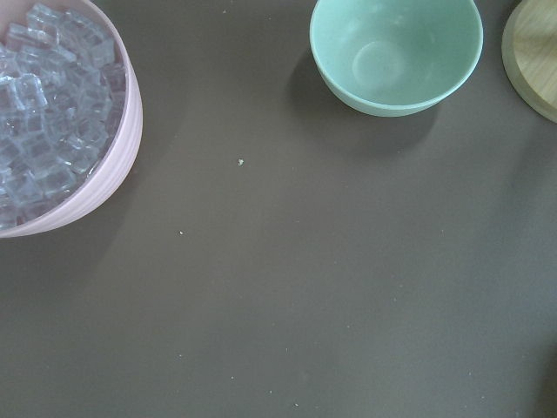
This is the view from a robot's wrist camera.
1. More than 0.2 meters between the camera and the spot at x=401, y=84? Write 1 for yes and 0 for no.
1
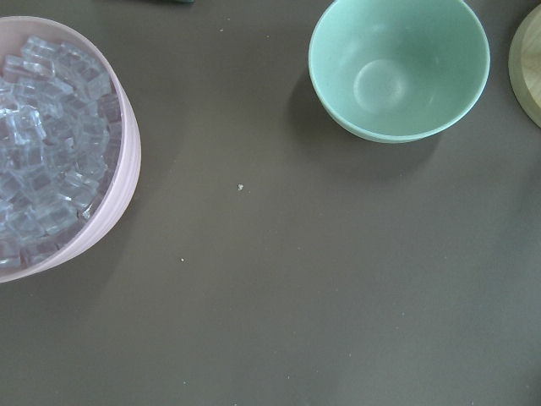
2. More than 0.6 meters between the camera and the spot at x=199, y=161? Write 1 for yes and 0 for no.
0
